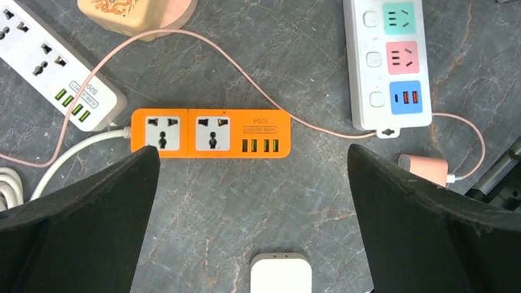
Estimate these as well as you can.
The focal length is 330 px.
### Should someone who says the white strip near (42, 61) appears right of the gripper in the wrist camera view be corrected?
yes

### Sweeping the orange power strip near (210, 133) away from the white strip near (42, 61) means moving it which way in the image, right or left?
right

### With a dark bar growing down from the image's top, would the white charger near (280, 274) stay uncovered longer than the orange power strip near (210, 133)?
yes

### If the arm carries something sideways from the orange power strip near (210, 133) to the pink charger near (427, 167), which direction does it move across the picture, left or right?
right

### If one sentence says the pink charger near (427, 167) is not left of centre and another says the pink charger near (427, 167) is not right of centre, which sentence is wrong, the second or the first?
the second

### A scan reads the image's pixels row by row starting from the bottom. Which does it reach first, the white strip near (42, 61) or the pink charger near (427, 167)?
the pink charger

